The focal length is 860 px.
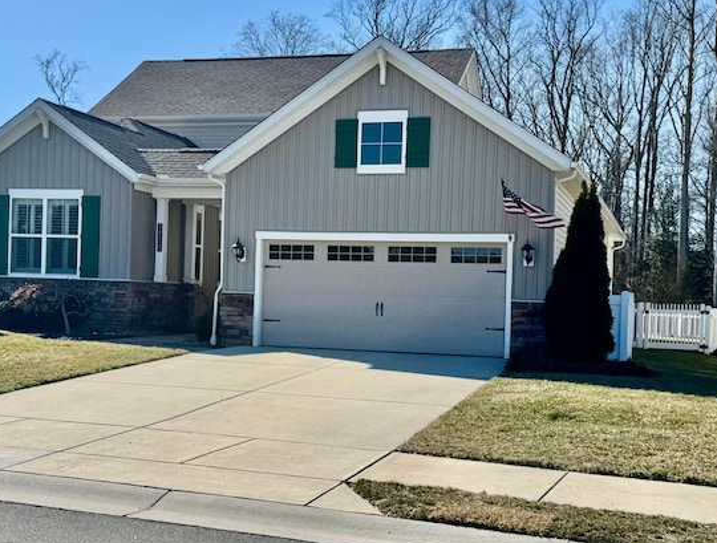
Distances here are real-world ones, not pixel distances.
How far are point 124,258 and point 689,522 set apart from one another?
1524 centimetres

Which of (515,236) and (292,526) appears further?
(515,236)

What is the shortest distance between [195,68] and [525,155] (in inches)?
621

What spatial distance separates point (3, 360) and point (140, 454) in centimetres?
685

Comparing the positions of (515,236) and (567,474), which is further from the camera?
(515,236)

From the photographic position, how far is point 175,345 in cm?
1673

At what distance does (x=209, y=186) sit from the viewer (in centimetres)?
1942

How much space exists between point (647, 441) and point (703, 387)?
193 inches

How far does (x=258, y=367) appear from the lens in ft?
46.0

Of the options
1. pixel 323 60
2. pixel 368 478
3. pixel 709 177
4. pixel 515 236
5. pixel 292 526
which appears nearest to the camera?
pixel 292 526

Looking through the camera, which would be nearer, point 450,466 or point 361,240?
point 450,466

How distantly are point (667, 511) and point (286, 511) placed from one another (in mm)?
2713

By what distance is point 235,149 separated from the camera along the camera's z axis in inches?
672

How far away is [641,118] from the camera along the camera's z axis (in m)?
37.9

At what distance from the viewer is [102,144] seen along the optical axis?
761 inches

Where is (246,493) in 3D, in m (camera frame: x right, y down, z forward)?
(-0.85, 1.68, 6.57)

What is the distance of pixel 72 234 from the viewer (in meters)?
19.4

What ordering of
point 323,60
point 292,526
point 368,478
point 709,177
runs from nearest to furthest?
point 292,526 < point 368,478 < point 323,60 < point 709,177

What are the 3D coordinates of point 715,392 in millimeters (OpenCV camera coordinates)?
(4939, 1673, 12167)

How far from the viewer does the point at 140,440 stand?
844 cm

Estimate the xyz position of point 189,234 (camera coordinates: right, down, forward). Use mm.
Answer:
(-4165, -915, 21140)

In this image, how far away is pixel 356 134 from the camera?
54.8ft

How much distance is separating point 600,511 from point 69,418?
588 centimetres
